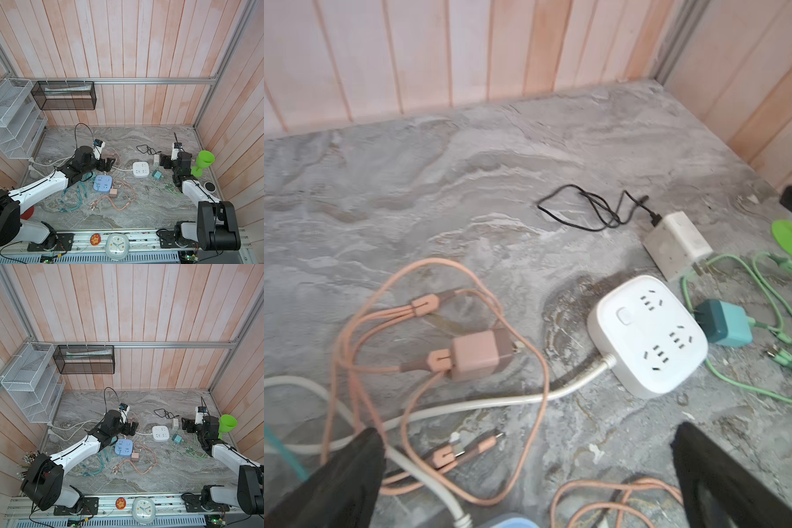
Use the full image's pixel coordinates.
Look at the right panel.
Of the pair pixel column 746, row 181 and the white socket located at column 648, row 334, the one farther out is pixel column 746, row 181.
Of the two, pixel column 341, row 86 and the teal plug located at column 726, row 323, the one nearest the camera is the teal plug located at column 726, row 323.
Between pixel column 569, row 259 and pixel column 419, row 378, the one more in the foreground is pixel column 419, row 378.
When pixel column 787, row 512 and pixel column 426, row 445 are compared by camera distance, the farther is pixel column 426, row 445.
